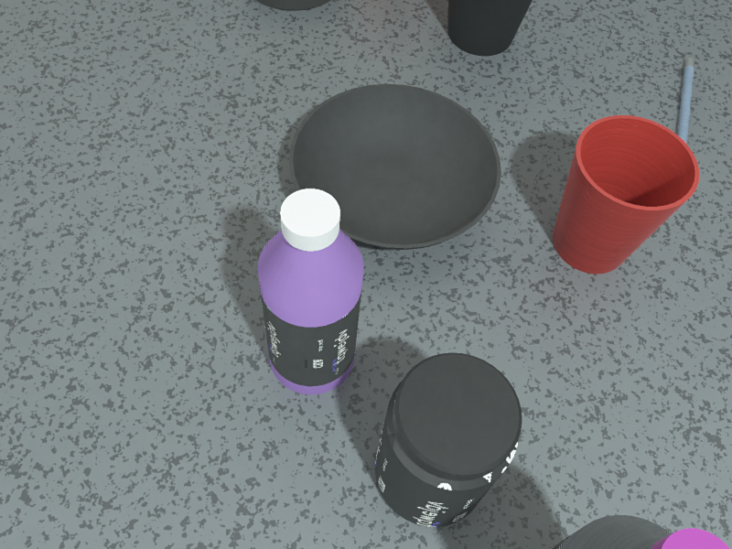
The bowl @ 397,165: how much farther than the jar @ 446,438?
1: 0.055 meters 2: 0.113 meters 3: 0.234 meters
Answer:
3
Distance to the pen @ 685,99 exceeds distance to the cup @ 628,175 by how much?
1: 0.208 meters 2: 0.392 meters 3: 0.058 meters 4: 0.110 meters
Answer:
4
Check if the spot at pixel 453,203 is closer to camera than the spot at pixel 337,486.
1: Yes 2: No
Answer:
2
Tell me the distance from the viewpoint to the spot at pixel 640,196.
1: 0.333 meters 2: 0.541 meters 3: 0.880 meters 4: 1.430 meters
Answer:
2
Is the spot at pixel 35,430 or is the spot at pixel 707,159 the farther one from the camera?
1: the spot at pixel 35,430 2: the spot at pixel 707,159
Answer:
2
